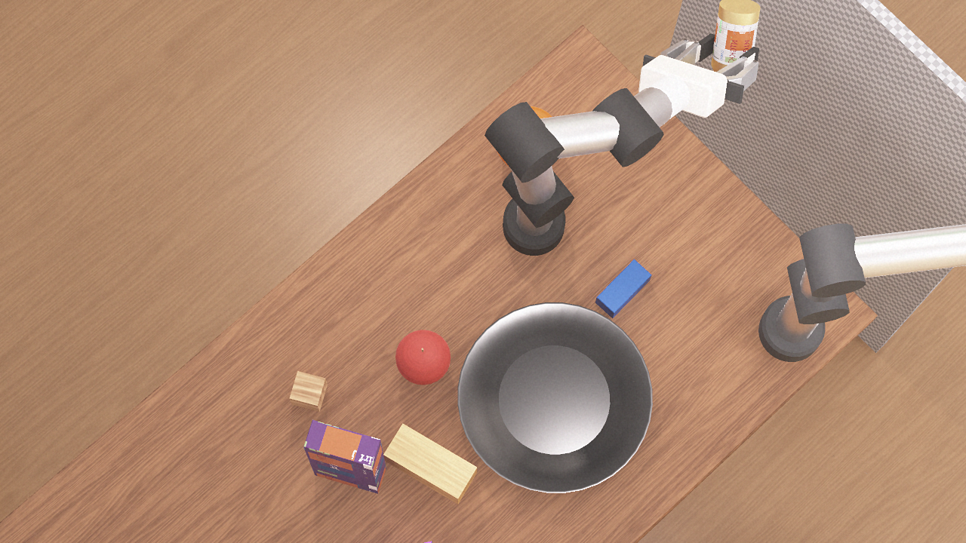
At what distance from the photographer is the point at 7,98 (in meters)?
3.262

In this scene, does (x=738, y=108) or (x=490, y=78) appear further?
(x=490, y=78)

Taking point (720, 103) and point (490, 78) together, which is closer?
point (720, 103)

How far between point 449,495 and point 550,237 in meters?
0.349

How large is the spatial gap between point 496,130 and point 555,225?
34.8 centimetres

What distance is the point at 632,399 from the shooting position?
7.445ft

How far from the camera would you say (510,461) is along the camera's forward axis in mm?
2245

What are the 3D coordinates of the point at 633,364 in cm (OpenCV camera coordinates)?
(18.6, 11.5, 227.8)

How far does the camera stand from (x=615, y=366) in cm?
228.5

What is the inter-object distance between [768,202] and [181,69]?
106.6 cm

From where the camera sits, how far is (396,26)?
3312mm

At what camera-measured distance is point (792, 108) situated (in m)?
2.719

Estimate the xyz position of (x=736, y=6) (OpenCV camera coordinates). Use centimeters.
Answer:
(30.5, -32.0, 221.9)

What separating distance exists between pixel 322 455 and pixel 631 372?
16.44 inches

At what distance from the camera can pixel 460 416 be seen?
2.252 m

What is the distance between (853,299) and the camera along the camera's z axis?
2.324m

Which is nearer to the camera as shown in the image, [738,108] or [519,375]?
[519,375]

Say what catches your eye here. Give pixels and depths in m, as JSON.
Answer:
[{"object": "block", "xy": [623, 289], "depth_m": 2.297}, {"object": "box", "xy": [346, 456], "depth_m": 2.078}]
